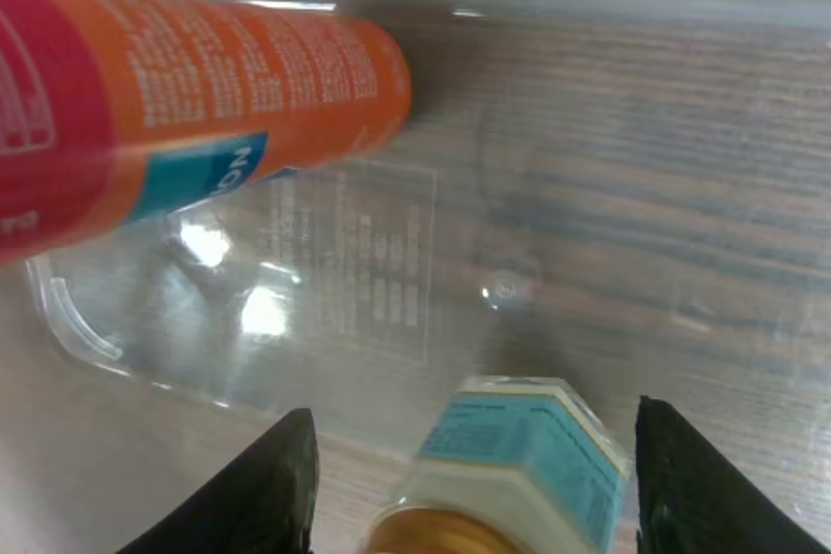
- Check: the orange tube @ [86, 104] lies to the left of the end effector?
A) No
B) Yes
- B)
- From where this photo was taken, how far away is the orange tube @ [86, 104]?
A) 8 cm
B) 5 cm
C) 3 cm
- B)
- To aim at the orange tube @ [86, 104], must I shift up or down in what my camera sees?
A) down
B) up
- B)
